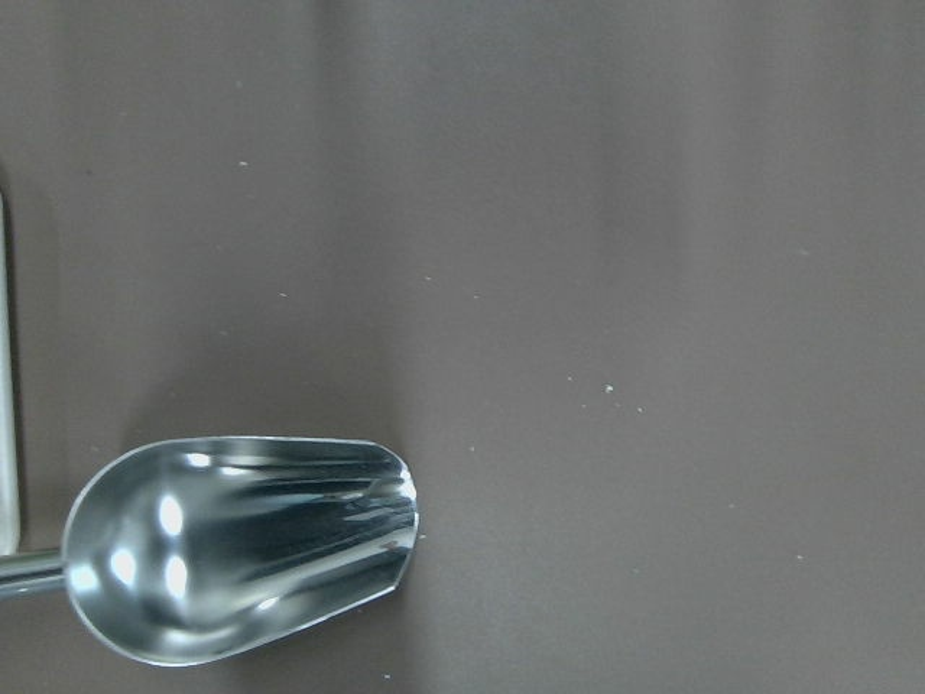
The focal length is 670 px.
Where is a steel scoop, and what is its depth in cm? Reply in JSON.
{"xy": [239, 541], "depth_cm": 30.7}
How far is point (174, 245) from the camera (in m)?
0.32
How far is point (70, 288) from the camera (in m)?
0.32
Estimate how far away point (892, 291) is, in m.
0.31
